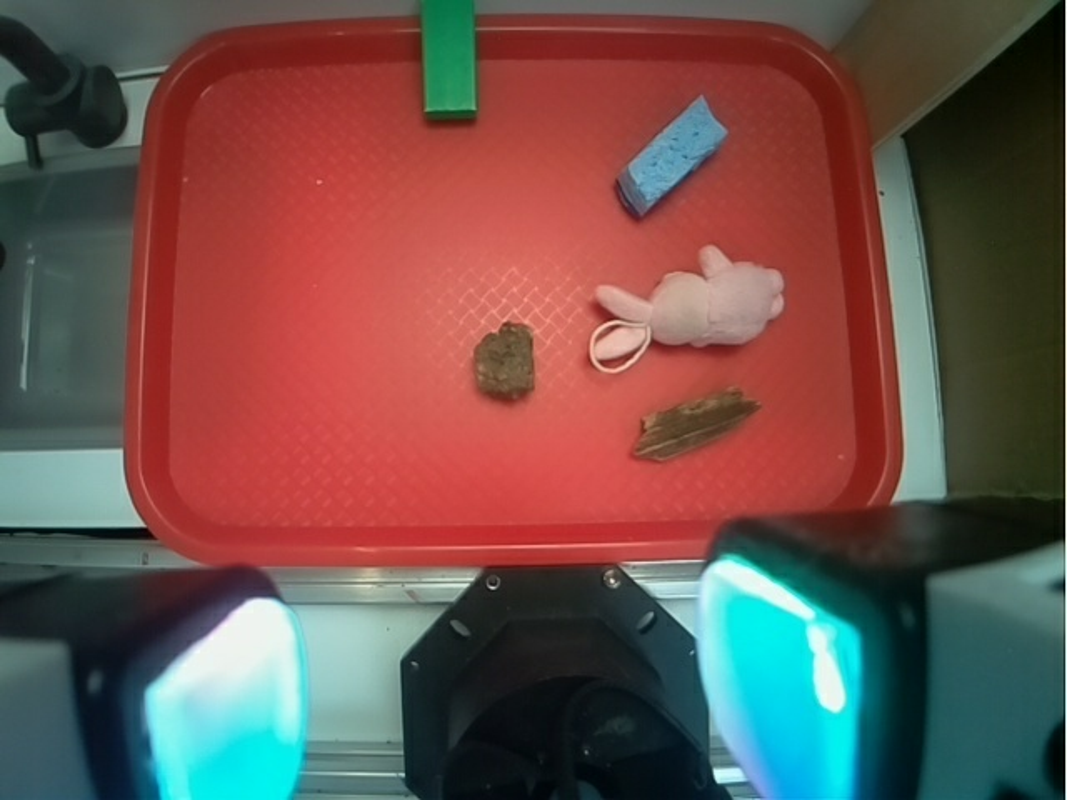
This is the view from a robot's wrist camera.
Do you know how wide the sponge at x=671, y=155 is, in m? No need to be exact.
0.03 meters
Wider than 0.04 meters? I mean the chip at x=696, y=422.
No.
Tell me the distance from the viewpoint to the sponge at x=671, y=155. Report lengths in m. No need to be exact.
Roughly 0.28 meters from the viewpoint.
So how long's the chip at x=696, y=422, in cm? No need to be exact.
That's around 7 centimeters.
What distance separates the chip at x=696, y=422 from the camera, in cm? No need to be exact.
28 centimeters.
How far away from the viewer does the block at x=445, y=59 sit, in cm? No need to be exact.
29 centimeters, roughly.
